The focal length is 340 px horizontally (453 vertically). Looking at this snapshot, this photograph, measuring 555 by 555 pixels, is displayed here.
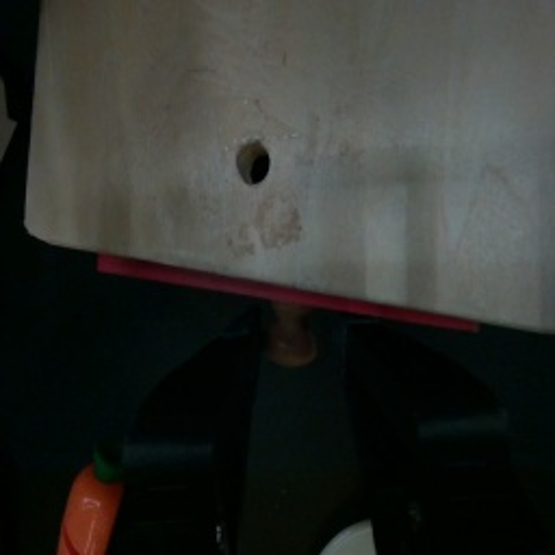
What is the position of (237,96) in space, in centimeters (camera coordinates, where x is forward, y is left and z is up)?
(9.1, 1.1, 3.6)

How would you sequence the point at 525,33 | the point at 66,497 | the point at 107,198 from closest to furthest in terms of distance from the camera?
1. the point at 525,33
2. the point at 107,198
3. the point at 66,497

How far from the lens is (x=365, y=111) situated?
0.084 m

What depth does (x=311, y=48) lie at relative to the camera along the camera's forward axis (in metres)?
0.086

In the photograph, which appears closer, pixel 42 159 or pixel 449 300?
pixel 449 300

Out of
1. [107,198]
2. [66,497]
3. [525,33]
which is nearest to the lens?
[525,33]

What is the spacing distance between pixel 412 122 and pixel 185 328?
18.0 cm

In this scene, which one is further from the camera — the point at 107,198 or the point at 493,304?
the point at 107,198

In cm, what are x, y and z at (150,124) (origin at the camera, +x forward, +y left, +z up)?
(9.7, 3.7, 3.2)

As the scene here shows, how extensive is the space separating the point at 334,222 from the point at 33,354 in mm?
270

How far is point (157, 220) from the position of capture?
3.79 inches

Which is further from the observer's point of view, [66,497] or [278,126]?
[66,497]

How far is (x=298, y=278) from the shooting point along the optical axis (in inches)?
3.45

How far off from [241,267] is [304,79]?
0.040 metres

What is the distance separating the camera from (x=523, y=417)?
17.5 centimetres

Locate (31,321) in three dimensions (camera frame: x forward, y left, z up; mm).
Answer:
(258, 189, -26)

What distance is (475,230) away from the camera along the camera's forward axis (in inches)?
3.08

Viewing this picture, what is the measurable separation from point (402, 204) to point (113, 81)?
86mm

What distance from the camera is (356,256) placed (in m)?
0.084

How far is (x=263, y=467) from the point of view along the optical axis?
8.28 inches

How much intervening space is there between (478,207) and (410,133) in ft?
0.066

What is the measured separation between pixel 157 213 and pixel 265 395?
0.136 meters

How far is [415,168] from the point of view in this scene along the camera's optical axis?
0.081 metres
